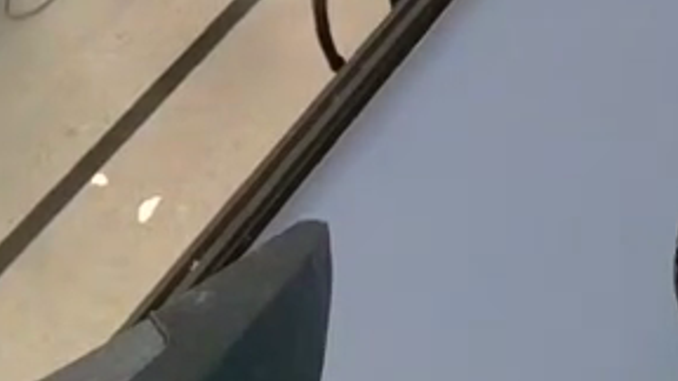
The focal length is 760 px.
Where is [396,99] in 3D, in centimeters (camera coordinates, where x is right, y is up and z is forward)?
(3.7, 5.7, 47.1)

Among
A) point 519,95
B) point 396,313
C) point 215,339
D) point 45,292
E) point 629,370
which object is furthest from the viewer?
point 45,292

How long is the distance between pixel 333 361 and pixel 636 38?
253 mm

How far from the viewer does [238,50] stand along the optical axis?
183.1cm

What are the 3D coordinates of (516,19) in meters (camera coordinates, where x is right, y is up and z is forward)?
(0.114, 0.109, 0.469)

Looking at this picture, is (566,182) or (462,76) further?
(462,76)

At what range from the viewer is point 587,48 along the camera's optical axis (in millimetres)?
440

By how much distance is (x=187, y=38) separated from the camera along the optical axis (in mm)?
1919

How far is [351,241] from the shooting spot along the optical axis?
0.431 metres

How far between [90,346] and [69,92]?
715 millimetres

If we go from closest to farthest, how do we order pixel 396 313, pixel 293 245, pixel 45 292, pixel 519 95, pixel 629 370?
pixel 293 245, pixel 629 370, pixel 396 313, pixel 519 95, pixel 45 292

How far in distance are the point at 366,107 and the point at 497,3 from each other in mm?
111

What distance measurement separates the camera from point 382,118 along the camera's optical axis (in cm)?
46.7

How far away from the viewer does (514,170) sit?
0.416 m

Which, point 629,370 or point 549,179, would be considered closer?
point 629,370

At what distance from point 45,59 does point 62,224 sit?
56.0 cm

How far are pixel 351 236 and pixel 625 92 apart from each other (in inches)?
6.90

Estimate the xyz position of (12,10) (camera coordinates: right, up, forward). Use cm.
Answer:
(-91.7, 51.7, 225.1)

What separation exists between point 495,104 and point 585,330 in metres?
0.146

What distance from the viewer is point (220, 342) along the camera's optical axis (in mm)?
71

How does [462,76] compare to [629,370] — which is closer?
[629,370]

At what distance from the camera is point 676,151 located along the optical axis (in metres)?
0.387

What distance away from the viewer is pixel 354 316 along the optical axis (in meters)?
0.408
